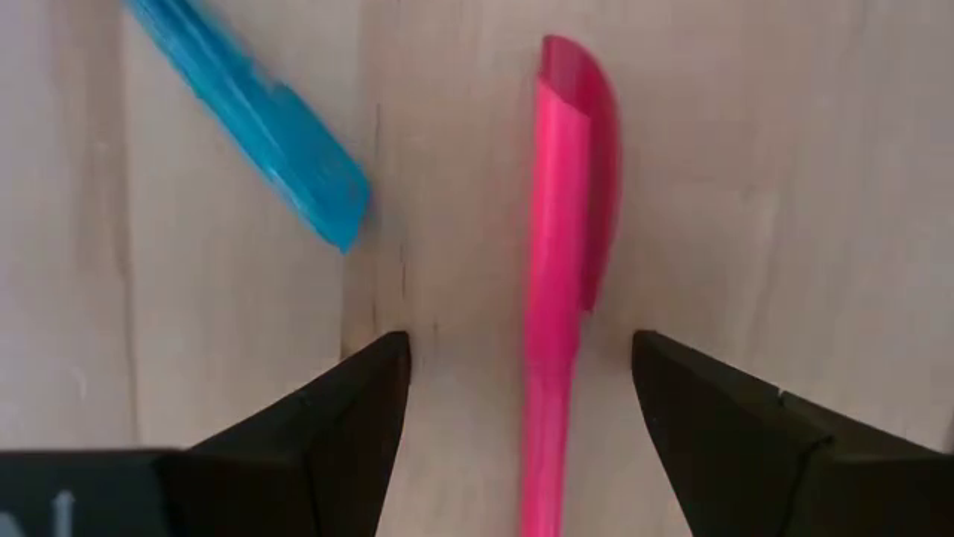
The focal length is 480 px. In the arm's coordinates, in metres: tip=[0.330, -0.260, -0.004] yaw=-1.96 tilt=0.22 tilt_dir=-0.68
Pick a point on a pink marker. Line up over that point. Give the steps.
Pink marker: pixel (577, 132)
Where the gripper would land: (525, 356)
Offset right in the picture ≈ 0.009 m
Offset up in the picture ≈ 0.048 m
Picture right, in the arm's axes = (cos(yaw), sin(yaw)) = (cos(-1.96), sin(-1.96)) = (-0.379, -0.925)
Picture up, in the arm's axes = (-sin(yaw), cos(yaw)) = (0.925, -0.379)
Move = offset right × picture right + offset up × picture up = 0.009 × (-0.379, -0.925) + 0.048 × (0.925, -0.379) = (0.041, -0.027) m
New position = tip + move = (0.330, -0.260) + (0.041, -0.027) = (0.371, -0.287) m
Distance to move = √(0.041² + (-0.027)²) = 0.049 m
Lined up before moving (within 0.02 m)? 0.049 ≥ 0.02, so no
